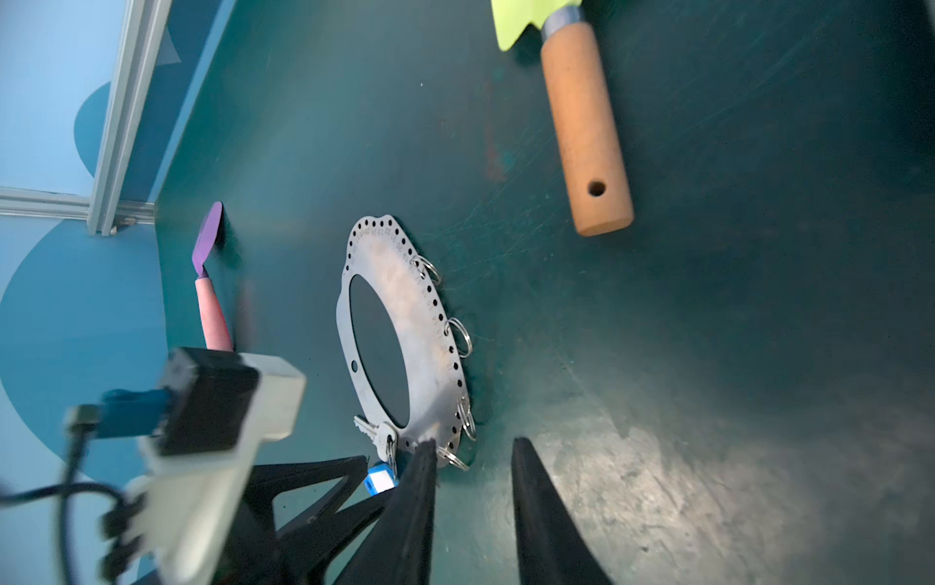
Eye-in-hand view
what sideways move puts the gripper in line with the yellow-green shovel at (x=588, y=127)? (in cm)

Best guess: 4.8cm right.

If I'm looking through this camera, how far away is the yellow-green shovel at (x=588, y=127)? (in cm)

About 12.8cm.

In the wrist image, what vertical offset does the yellow-green shovel at (x=588, y=127) have from the end effector's pointing axis? (in cm)

Jog 7.5cm up.

